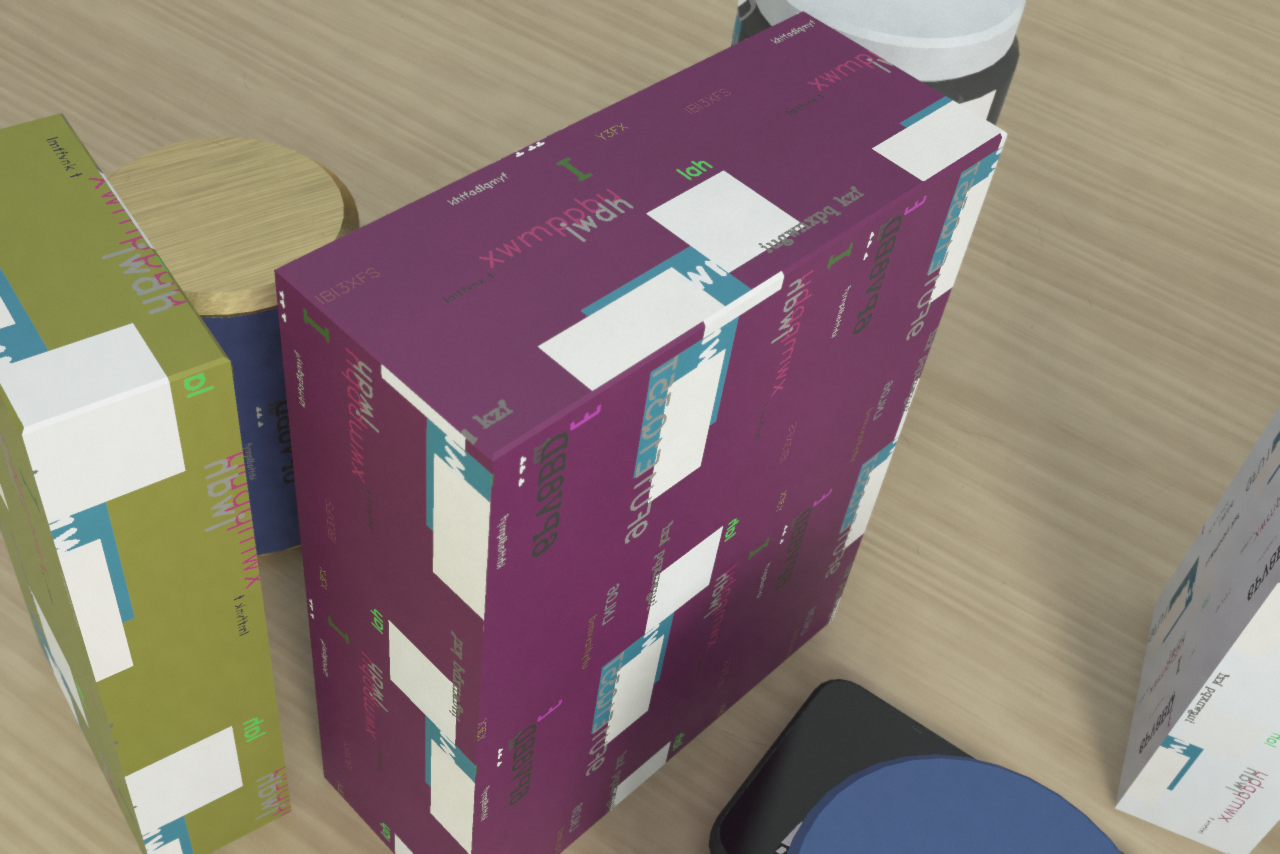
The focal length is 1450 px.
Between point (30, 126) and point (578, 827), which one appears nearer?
point (30, 126)

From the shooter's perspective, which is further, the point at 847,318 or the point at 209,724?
the point at 209,724

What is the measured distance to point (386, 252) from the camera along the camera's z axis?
0.27m

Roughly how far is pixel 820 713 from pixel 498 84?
1.101 feet

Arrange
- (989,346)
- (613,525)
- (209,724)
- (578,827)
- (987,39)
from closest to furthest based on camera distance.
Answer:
1. (613,525)
2. (209,724)
3. (578,827)
4. (987,39)
5. (989,346)

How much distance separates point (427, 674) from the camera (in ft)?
1.01

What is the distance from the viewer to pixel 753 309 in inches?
10.99

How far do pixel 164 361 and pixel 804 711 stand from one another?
231mm

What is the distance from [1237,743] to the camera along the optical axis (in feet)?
1.26

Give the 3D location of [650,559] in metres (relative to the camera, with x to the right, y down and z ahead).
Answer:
(0.002, 0.029, 0.316)

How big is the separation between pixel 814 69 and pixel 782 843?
6.68 inches

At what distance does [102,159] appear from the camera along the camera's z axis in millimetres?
572

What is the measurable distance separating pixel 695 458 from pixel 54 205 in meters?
0.14

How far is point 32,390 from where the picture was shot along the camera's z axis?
0.26 metres

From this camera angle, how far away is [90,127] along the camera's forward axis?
1.918 feet

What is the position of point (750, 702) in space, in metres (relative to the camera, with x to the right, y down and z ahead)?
(0.033, 0.083, 0.435)

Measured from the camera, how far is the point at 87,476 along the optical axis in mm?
266
